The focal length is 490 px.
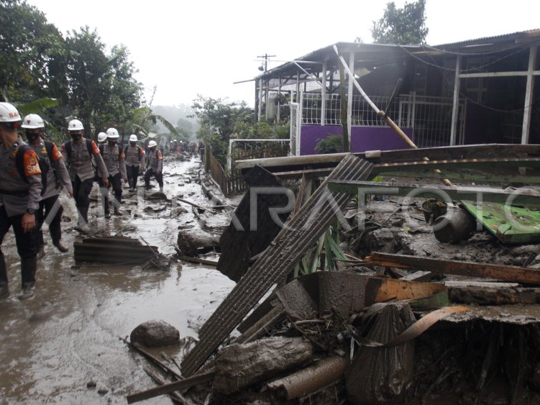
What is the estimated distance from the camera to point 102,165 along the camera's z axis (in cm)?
828

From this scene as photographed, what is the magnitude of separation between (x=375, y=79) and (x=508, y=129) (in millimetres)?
4168

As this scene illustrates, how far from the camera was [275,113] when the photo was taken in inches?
893

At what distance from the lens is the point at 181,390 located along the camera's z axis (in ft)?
10.9

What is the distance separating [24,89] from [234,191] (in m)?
7.31

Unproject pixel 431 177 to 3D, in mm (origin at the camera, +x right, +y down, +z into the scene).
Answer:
(1421, -220, 4226)

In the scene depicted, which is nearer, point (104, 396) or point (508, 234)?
point (104, 396)

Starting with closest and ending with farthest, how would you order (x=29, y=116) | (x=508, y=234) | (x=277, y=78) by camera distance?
(x=508, y=234) → (x=29, y=116) → (x=277, y=78)

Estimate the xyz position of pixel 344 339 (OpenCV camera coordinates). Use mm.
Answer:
(469, 858, 3027)

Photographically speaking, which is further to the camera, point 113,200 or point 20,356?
point 113,200

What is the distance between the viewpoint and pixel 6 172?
5099 mm

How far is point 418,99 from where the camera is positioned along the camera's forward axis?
45.2 ft

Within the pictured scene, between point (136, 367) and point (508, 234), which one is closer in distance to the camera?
point (136, 367)

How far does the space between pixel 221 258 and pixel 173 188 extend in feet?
34.7

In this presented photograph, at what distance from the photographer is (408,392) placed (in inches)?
116

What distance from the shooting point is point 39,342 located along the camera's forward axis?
4271 mm

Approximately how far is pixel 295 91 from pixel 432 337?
19.2 m

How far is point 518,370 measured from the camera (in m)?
2.91

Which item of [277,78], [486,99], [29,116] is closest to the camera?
[29,116]

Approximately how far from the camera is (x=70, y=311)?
497 cm

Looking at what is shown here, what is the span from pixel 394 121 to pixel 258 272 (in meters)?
10.6

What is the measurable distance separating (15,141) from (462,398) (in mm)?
4772

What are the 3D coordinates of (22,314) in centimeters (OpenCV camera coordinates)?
(-239, 109, 488)
